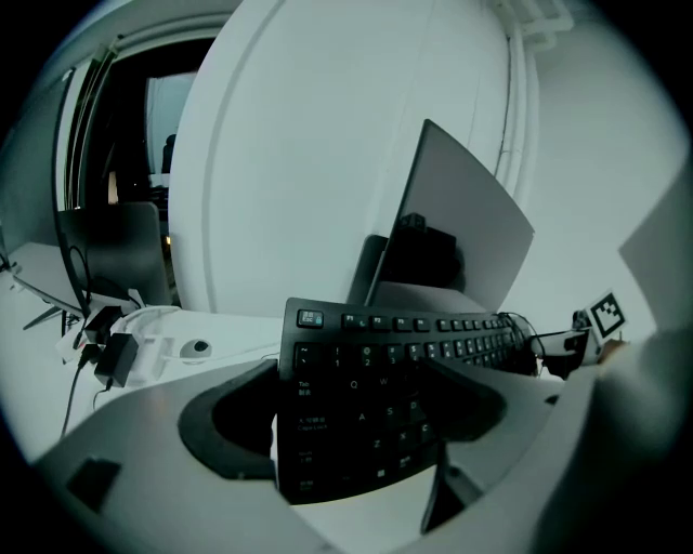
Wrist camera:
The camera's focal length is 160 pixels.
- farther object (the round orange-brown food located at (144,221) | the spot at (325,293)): No round orange-brown food in this image
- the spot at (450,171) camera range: 9 in
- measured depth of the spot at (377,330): 4 in
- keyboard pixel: (374,356)
